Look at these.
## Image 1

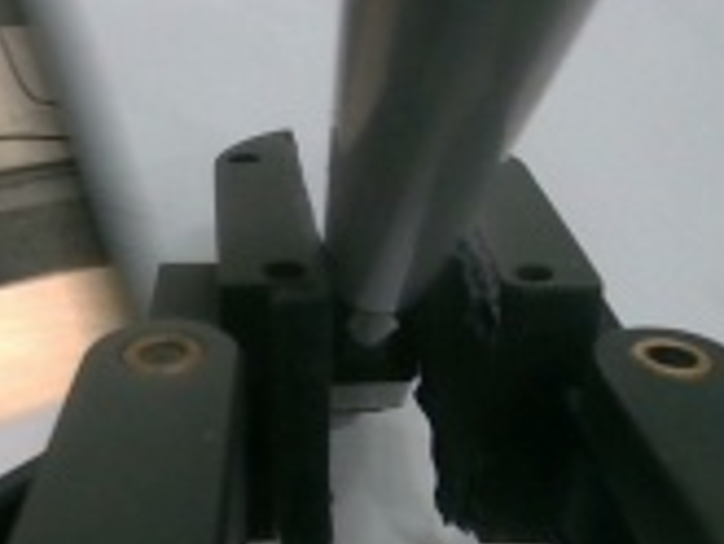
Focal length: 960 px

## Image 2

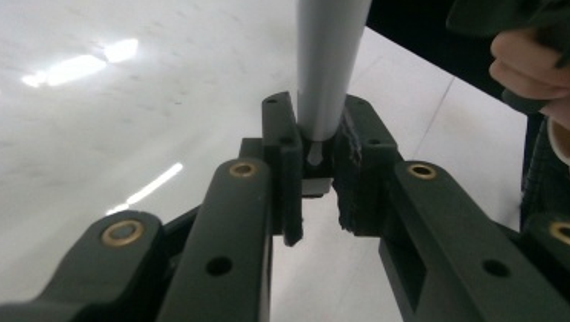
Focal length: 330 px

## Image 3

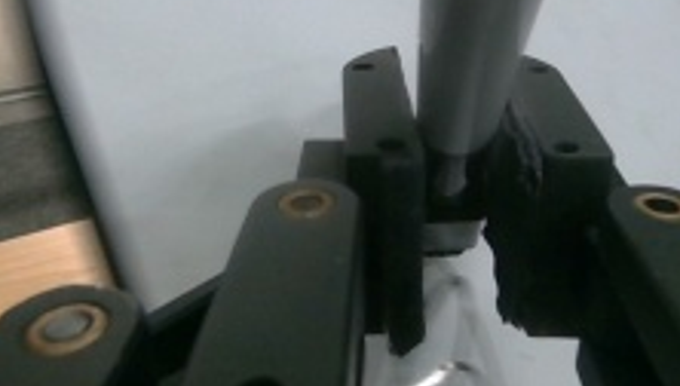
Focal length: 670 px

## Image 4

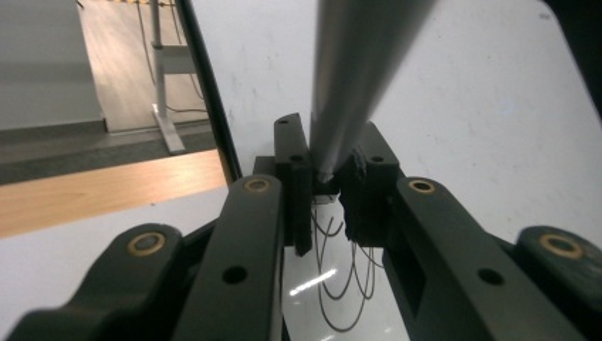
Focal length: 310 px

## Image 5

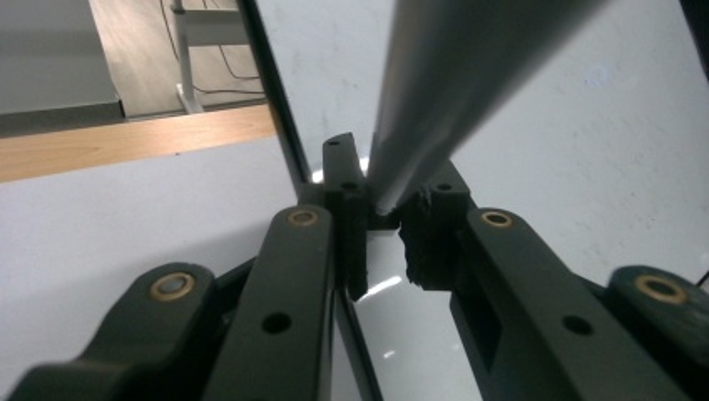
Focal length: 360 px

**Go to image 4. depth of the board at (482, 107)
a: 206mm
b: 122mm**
a

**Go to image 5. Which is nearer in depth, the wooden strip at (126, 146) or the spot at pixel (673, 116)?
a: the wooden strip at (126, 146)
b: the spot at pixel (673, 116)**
b

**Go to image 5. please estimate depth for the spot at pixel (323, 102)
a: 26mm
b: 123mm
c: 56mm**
b

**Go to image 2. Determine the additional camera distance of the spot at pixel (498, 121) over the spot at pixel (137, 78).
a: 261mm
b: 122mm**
a

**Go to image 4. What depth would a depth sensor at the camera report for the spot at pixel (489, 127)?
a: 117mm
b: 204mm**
b

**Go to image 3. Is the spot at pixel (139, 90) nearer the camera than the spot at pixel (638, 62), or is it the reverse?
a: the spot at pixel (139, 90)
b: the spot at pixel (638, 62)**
a

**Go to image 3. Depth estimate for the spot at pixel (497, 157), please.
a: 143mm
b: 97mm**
b

